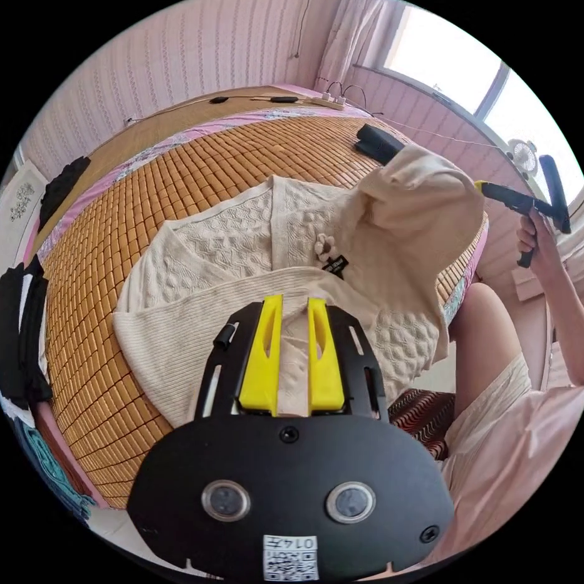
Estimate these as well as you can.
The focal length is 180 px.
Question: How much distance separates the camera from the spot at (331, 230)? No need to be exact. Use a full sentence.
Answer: Along the camera's viewing axis, the spot at (331, 230) is 0.30 m out.

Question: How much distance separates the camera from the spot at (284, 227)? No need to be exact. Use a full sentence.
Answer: Along the camera's viewing axis, the spot at (284, 227) is 0.29 m out.

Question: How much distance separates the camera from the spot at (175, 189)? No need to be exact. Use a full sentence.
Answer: Along the camera's viewing axis, the spot at (175, 189) is 0.33 m out.

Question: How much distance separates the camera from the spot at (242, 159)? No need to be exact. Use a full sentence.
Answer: Along the camera's viewing axis, the spot at (242, 159) is 0.38 m out.

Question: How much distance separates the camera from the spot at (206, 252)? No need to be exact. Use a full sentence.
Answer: Along the camera's viewing axis, the spot at (206, 252) is 0.27 m out.

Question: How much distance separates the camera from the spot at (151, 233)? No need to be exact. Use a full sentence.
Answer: Along the camera's viewing axis, the spot at (151, 233) is 0.28 m out.

